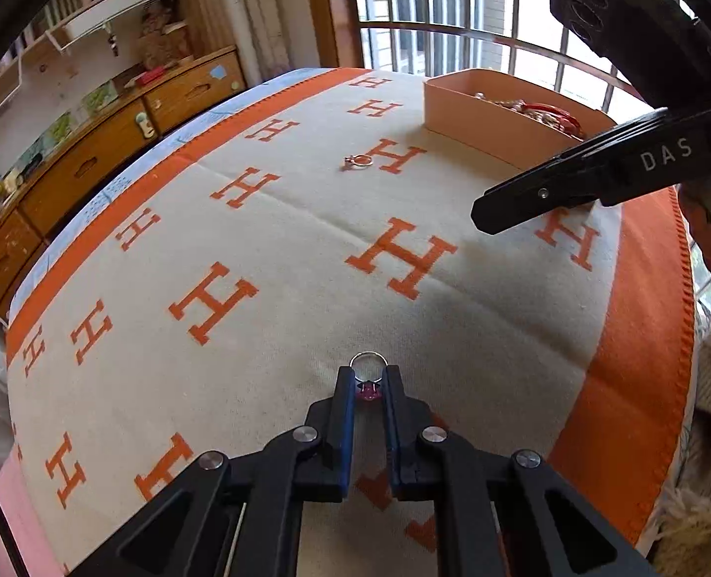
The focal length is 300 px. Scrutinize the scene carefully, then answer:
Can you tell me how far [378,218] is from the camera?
18.7cm

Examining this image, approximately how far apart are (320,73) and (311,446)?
54.0cm

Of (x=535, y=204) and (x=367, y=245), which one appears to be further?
(x=367, y=245)

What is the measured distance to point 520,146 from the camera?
0.195 meters

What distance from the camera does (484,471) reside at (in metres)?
0.064

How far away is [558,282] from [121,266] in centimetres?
31.9

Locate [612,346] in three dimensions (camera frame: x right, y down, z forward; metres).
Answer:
(0.139, 0.030, 0.118)

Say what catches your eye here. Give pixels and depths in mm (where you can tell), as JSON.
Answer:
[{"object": "barred window", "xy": [463, 25]}, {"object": "tray", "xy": [463, 114], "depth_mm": 214}, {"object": "pink stone", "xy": [368, 388], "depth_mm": 124}]

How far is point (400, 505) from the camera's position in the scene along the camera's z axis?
97mm

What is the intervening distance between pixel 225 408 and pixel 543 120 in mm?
329

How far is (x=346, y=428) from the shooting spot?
0.082 meters

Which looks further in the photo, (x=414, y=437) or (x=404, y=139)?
(x=404, y=139)

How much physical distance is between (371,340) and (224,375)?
7.6 cm

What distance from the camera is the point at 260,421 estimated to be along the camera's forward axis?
12.3 centimetres

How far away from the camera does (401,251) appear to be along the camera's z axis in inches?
6.65

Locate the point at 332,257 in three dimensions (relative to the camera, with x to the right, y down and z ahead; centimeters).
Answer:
(-1.3, -1.8, 17.3)

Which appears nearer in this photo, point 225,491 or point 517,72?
point 225,491

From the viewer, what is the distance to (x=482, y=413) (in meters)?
0.114
